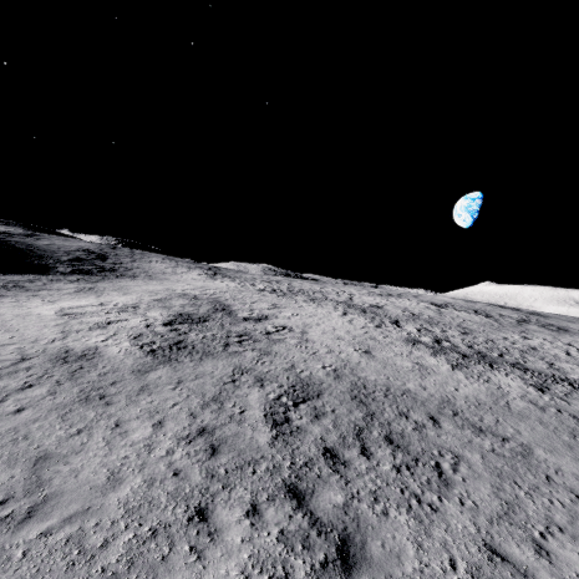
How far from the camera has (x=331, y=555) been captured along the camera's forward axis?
754cm

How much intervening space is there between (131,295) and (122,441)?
87.0 ft

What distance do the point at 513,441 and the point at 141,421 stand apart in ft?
37.8

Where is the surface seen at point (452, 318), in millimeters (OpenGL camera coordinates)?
(16687, -2936, -42233)

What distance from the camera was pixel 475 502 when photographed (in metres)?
9.78

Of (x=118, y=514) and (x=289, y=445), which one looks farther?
(x=289, y=445)

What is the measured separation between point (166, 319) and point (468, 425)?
17.3 m

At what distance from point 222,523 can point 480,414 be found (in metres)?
11.1

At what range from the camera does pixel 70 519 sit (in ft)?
24.1

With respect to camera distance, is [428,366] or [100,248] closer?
[428,366]

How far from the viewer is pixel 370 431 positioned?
1259 centimetres

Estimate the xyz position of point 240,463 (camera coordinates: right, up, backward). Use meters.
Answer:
(-1.22, -4.26, -9.90)

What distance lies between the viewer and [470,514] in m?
9.30

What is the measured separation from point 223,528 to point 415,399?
10.2 meters

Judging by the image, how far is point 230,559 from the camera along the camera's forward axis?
23.3 ft

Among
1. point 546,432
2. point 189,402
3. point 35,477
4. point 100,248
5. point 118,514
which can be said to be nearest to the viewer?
point 118,514

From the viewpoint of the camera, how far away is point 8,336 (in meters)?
16.8

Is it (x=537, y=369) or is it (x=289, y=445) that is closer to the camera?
(x=289, y=445)

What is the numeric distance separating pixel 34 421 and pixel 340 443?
8.30m

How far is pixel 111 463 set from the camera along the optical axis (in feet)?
29.9

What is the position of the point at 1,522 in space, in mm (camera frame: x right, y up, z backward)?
(-5143, -4153, -7028)

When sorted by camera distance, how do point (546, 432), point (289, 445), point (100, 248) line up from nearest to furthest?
point (289, 445), point (546, 432), point (100, 248)

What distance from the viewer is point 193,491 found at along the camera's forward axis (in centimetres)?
867
